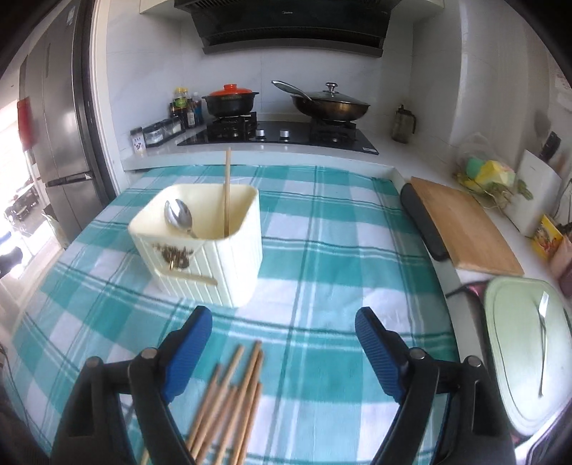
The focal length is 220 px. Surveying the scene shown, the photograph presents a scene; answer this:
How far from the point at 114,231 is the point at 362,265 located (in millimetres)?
568

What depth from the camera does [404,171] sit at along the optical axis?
557 millimetres

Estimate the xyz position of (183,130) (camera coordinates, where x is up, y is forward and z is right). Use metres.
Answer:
(0.612, 0.947, -0.520)

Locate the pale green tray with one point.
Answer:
(501, 358)

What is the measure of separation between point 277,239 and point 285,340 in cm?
19.6

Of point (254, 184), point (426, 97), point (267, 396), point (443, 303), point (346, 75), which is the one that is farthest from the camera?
point (346, 75)

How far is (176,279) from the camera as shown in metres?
0.275

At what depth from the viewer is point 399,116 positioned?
82.5 cm

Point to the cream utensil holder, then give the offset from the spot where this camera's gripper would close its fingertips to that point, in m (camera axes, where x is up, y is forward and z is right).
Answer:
(214, 264), offset (0.017, 0.110, -0.077)

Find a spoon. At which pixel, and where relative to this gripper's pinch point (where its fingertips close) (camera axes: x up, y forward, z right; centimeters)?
(177, 214), offset (9.0, 19.2, -16.9)

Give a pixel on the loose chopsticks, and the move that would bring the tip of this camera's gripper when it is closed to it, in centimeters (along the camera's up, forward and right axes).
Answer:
(228, 401), offset (-13.9, 7.2, -6.3)

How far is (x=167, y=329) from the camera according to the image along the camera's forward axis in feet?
0.872

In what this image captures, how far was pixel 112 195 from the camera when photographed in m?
0.734

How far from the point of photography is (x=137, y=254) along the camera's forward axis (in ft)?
1.225

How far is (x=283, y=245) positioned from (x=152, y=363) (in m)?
0.339

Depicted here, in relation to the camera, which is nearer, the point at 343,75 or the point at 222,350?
the point at 222,350

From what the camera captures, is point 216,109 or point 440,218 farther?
point 216,109

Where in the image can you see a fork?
[544, 343]

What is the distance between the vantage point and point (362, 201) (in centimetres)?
52.0

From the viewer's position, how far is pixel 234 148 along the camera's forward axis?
2.171ft

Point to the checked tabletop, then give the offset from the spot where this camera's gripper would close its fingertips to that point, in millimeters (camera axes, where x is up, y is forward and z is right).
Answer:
[340,251], offset (30, 257, 103)

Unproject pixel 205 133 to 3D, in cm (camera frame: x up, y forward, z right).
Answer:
(50.5, 83.7, -34.2)

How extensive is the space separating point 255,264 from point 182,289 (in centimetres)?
11.4
